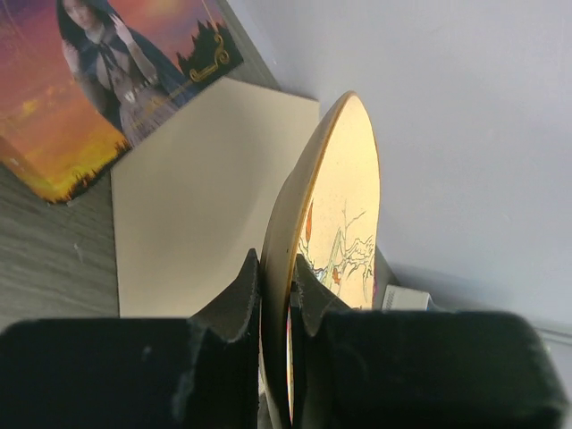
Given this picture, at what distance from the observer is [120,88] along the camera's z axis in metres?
0.185

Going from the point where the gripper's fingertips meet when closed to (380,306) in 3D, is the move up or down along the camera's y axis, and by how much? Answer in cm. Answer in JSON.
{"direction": "down", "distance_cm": 17.2}

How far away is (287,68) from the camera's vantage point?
1.160 feet

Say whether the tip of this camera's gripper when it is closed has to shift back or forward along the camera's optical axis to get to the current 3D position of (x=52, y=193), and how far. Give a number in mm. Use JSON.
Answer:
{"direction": "forward", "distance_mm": 21}

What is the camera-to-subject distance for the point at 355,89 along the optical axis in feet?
1.159

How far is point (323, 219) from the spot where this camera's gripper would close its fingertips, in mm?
47

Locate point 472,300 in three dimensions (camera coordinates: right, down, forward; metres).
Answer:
(0.440, 0.200, 0.826)

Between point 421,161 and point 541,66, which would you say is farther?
point 421,161

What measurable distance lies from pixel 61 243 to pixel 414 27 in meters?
0.292

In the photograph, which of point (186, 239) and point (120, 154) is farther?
point (186, 239)

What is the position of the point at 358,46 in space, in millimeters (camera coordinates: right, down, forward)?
(63, -150, 306)

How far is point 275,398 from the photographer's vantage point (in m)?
0.102

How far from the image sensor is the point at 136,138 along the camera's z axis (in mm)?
196

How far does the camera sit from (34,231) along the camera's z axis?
183 millimetres

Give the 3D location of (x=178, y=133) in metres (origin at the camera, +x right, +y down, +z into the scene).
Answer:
(-0.078, -0.059, 0.251)

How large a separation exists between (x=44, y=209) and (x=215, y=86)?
15.3 cm

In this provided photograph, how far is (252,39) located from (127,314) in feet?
0.856

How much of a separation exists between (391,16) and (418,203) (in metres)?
0.297

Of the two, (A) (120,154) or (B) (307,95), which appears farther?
(B) (307,95)

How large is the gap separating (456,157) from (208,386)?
42.1 cm

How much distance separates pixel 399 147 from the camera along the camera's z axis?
0.413 m

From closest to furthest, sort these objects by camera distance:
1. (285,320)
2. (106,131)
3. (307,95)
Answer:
1. (285,320)
2. (106,131)
3. (307,95)

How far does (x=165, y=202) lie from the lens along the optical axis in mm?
248

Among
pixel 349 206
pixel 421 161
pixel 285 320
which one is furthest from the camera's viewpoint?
pixel 421 161

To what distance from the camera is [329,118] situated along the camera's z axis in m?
0.145

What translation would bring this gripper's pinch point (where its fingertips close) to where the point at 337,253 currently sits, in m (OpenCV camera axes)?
(0.036, 0.005, 0.076)

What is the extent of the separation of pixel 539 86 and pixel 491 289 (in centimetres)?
55.0
